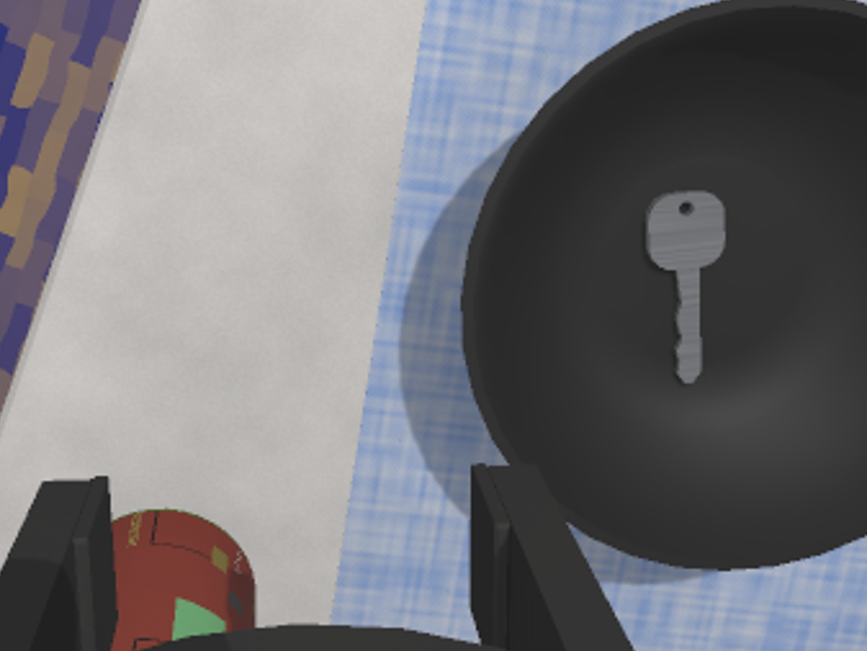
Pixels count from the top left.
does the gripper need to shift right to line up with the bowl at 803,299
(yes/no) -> Yes.
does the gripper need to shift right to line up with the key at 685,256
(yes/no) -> Yes.
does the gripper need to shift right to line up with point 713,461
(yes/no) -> Yes.
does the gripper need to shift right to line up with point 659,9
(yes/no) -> Yes.
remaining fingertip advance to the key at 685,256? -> 15.3 centimeters.
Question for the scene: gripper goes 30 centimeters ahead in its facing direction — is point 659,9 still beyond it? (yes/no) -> No.
